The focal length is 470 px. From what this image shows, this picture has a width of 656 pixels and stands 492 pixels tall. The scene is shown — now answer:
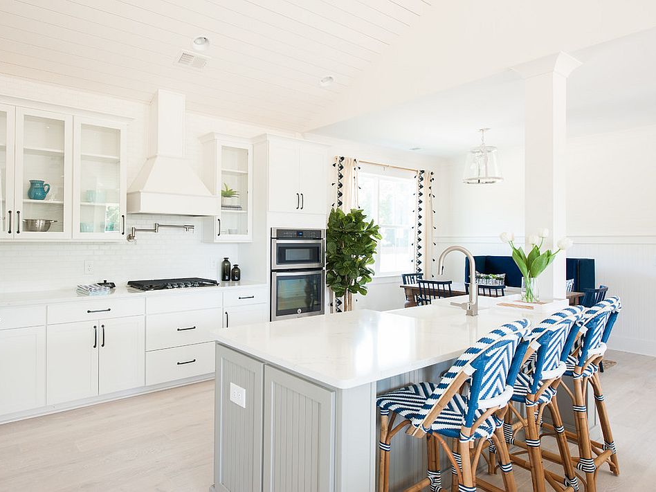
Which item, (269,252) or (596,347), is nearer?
(596,347)

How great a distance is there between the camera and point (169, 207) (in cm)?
439

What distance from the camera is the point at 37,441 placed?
3241 mm

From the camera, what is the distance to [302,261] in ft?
17.5

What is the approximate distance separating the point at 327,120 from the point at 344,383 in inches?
169

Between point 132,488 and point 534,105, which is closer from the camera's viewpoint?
point 132,488

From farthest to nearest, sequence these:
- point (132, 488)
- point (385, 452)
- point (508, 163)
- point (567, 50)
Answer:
point (508, 163), point (567, 50), point (132, 488), point (385, 452)

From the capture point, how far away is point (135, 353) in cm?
410

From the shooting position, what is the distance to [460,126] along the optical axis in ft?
18.4

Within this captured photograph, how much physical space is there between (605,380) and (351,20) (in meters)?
4.24

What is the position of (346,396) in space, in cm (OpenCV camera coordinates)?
(7, 55, 173)

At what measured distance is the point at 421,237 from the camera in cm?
758

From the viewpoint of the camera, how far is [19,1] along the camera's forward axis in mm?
3327

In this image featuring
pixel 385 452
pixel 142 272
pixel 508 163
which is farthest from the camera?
pixel 508 163

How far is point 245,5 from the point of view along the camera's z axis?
377 centimetres

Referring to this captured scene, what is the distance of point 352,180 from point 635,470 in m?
4.57

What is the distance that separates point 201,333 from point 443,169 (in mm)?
5135

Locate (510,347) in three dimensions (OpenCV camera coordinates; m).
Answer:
(0.76, 0.42, 1.96)

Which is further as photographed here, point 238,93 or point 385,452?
point 238,93

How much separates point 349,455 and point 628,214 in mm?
5659

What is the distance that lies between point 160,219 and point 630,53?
4.32 metres

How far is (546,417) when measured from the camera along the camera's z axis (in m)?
3.41

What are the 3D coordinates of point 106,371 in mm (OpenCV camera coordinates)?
(-1863, 1055, 3960)
